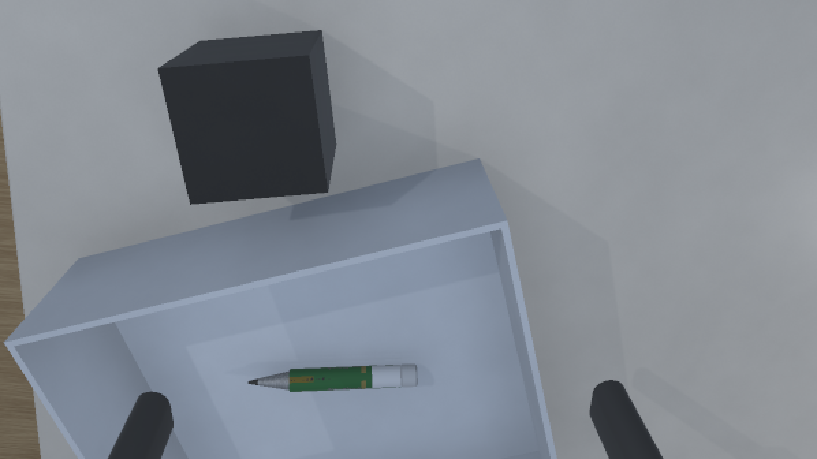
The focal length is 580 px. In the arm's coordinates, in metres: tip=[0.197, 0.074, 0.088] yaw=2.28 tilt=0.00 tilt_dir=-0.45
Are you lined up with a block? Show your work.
Block: pixel (252, 116)
Going straight down, the gripper lands at: (378, 130)
Error right in the picture ≈ -0.049 m
Error up in the picture ≈ 0.025 m
Picture right, in the arm's axes = (cos(yaw), sin(yaw)) = (cos(2.28), sin(2.28)) = (-0.651, 0.759)
Picture up, in the arm's axes = (-sin(yaw), cos(yaw)) = (-0.759, -0.651)
Move = error right · picture right + error up · picture up = -0.049 · (-0.651, 0.759) + 0.025 · (-0.759, -0.651) = (0.013, -0.053) m
New position = tip + move = (0.197, 0.074) + (0.013, -0.053) = (0.210, 0.021) m
Length of the move = √(0.013² + (-0.053)²) = 0.055 m
Lined up (within 0.02 m)? 0.055 ≥ 0.02, so no
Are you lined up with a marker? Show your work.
Marker: pixel (342, 379)
Going straight down, the gripper lands at: (378, 130)
Error right in the picture ≈ -0.021 m
Error up in the picture ≈ -0.144 m
Picture right, in the arm's axes = (cos(yaw), sin(yaw)) = (cos(2.28), sin(2.28)) = (-0.651, 0.759)
Picture up, in the arm's axes = (-sin(yaw), cos(yaw)) = (-0.759, -0.651)
Move = error right · picture right + error up · picture up = -0.021 · (-0.651, 0.759) + (-0.144) · (-0.759, -0.651) = (0.123, 0.078) m
New position = tip + move = (0.197, 0.074) + (0.123, 0.078) = (0.320, 0.152) m
Length of the move = √(0.123² + 0.078²) = 0.146 m
Lined up (within 0.02 m)? 0.146 ≥ 0.02, so no
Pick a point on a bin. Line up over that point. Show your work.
Bin: pixel (309, 328)
Going straight down, the gripper lands at: (378, 130)
Error right in the picture ≈ -0.039 m
Error up in the picture ≈ -0.118 m
Picture right, in the arm's axes = (cos(yaw), sin(yaw)) = (cos(2.28), sin(2.28)) = (-0.651, 0.759)
Picture up, in the arm's axes = (-sin(yaw), cos(yaw)) = (-0.759, -0.651)
Move = error right · picture right + error up · picture up = -0.039 · (-0.651, 0.759) + (-0.118) · (-0.759, -0.651) = (0.115, 0.047) m
New position = tip + move = (0.197, 0.074) + (0.115, 0.047) = (0.312, 0.121) m
Length of the move = √(0.115² + 0.047²) = 0.124 m
Lined up to begin with (within 0.02 m)? 0.124 ≥ 0.02, so no
